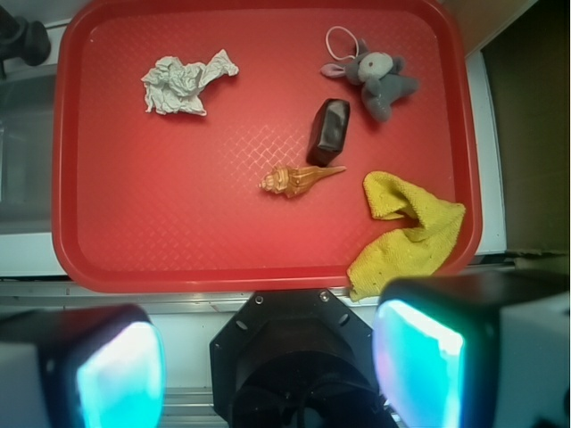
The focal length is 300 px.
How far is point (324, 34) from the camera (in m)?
0.290
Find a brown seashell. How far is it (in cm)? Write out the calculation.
Position in the image: (296, 178)
Edge pixels: (302, 167), (302, 193)
Size in the image = 193 − 167 = 26 px
Physical size ≈ 2.4 cm
Distance from the camera = focal length × physical size / size in the image = 300 × 2.4 / 26 = 27.7 cm
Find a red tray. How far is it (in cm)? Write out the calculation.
Position in the image: (153, 232)
Edge pixels: (53, 146), (475, 146)
Size in the image = 475 − 53 = 422 px
Physical size ≈ 40.2 cm
Distance from the camera = focal length × physical size / size in the image = 300 × 40.2 / 422 = 28.6 cm
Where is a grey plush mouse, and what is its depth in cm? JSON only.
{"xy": [375, 75], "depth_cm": 26.1}
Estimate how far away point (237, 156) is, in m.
0.282
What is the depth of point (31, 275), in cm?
28.5
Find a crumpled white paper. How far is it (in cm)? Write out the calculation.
Position in the image: (183, 85)
Edge pixels: (188, 63), (194, 113)
Size in the image = √((194 − 188)² + (113 − 63)²) = 50 px
Physical size ≈ 4.7 cm
Distance from the camera = focal length × physical size / size in the image = 300 × 4.7 / 50 = 28.2 cm
